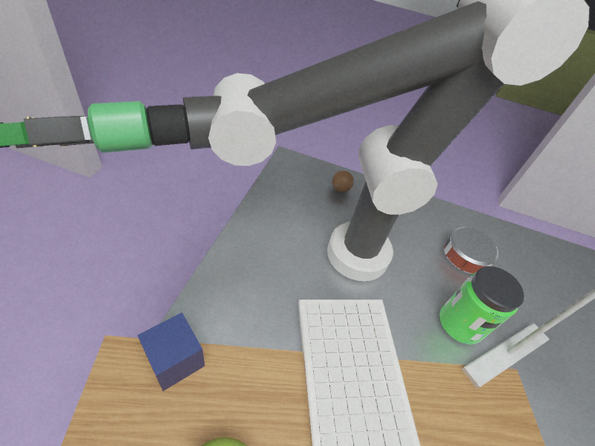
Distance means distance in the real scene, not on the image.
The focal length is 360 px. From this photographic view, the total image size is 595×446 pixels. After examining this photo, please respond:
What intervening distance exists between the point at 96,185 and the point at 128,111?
145.9 centimetres

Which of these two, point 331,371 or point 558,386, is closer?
point 331,371

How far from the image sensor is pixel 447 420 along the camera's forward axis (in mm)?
466

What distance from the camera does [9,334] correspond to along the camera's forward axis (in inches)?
45.99

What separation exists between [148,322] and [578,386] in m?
1.183

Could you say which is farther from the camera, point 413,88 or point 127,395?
point 127,395

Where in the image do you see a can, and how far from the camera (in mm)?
[470,250], 625 mm

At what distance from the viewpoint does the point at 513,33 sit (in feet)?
1.032

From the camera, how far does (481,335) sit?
516 millimetres

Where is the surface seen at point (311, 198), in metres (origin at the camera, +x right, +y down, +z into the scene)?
(0.027, -0.049, 0.706)

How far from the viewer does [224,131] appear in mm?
430

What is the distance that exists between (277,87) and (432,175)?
21.2 cm

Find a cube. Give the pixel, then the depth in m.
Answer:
(172, 351), 0.420 m

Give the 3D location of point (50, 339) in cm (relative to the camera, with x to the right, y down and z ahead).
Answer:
(-80.2, 37.7, 117.5)

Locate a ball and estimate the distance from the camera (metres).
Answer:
(343, 181), 0.698 metres

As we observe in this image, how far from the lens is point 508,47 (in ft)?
1.064

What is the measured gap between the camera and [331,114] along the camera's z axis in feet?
1.386

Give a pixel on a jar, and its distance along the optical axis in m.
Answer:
(481, 305), 0.478 m

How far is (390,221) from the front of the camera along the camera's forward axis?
0.517 metres

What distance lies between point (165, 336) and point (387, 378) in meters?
0.286

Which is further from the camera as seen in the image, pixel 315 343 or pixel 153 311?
pixel 153 311
